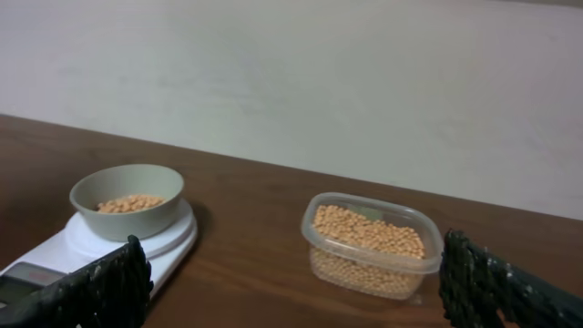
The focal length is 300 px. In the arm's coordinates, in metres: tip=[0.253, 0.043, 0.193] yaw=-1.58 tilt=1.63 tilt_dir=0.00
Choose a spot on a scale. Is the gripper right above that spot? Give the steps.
Scale: at (76, 246)
Going straight down, the gripper lands: below the picture
Error right in the picture ≈ -0.225 m
Error up in the picture ≈ 0.191 m
Picture right, in the arm's axes = (cos(yaw), sin(yaw)) = (cos(-1.58), sin(-1.58)) = (-0.009, -1.000)
Picture up, in the arm's axes = (-sin(yaw), cos(yaw)) = (1.000, -0.009)
Move = error right × picture right + error up × picture up = -0.225 × (-0.009, -1.000) + 0.191 × (1.000, -0.009) = (0.193, 0.223) m
Target = tip + move = (0.253, 0.043) + (0.193, 0.223) = (0.446, 0.266) m
Distance to move = √(0.193² + 0.223²) = 0.295 m
Lined up (within 0.02 m)? 0.295 ≥ 0.02, so no
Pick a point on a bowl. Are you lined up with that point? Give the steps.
Bowl: at (137, 179)
Going straight down, the gripper lands: below the picture
Error right in the picture ≈ -0.201 m
Error up in the picture ≈ 0.289 m
Picture right, in the arm's axes = (cos(yaw), sin(yaw)) = (cos(-1.58), sin(-1.58)) = (-0.009, -1.000)
Picture up, in the arm's axes = (-sin(yaw), cos(yaw)) = (1.000, -0.009)
Move = error right × picture right + error up × picture up = -0.201 × (-0.009, -1.000) + 0.289 × (1.000, -0.009) = (0.291, 0.198) m
Target = tip + move = (0.253, 0.043) + (0.291, 0.198) = (0.544, 0.241) m
Distance to move = √(0.291² + 0.198²) = 0.352 m
Lined up (within 0.02 m)? 0.352 ≥ 0.02, so no
